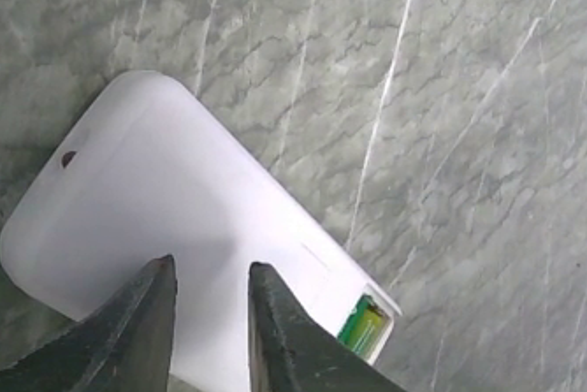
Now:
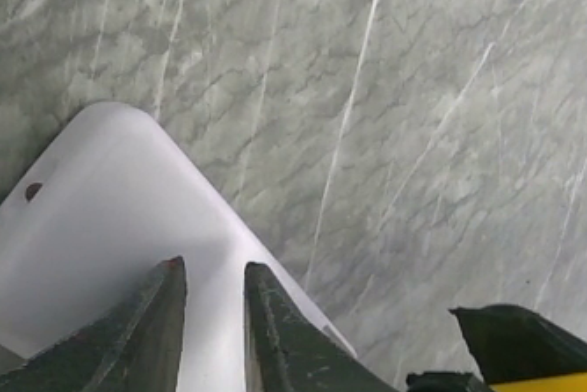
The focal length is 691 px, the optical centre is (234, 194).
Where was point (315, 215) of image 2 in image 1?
[355, 184]
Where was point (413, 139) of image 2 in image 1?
[456, 113]
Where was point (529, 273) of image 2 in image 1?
[580, 256]
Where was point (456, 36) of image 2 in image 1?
[500, 9]
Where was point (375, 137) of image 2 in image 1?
[416, 110]
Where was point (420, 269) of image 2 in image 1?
[464, 245]
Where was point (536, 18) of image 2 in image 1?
out of view
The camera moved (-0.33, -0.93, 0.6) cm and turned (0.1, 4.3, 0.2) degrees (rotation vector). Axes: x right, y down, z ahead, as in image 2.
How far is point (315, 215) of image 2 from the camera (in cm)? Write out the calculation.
In image 1: (355, 184)
Lens distortion: small
Without the rotation = (355, 184) rotated by (-0.1, -4.3, -0.2) degrees = (302, 185)
Shift in y = 185 - 215 = -30 px
Pixels from centre = 185 - 194 = -9 px
Depth = (focal length · move down - pixels from centre · move ahead) / shift = (691 · (-0.93) - (-9) · 0.6) / (-30) = (-642.63 - (-5.4)) / (-30) = -637.23 / (-30) = 21.2 cm
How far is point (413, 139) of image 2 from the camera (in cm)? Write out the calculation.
In image 1: (456, 113)
Lens distortion: small
Without the rotation = (456, 113) rotated by (-0.1, -4.3, -0.2) degrees = (400, 115)
Shift in y = 115 - 139 = -24 px
Pixels from centre = 115 - 194 = -79 px
Depth = (focal length · move down - pixels from centre · move ahead) / shift = (691 · (-0.93) - (-79) · 0.6) / (-24) = (-642.63 - (-47.4)) / (-24) = -595.23 / (-24) = 24.8 cm
